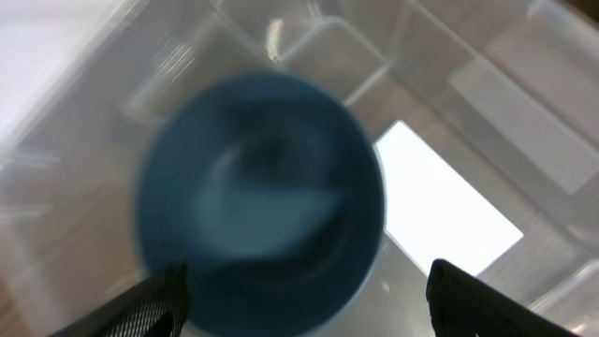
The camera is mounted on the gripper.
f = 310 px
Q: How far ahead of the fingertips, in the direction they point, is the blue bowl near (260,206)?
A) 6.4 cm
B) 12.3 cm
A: B
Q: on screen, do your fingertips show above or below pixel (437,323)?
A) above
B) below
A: A
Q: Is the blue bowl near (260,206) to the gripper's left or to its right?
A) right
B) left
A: B
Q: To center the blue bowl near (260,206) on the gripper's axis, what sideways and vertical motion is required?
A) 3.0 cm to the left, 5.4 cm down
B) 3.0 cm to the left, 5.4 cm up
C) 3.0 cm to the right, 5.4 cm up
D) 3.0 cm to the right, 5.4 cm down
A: A
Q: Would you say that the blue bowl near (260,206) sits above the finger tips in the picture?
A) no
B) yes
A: B
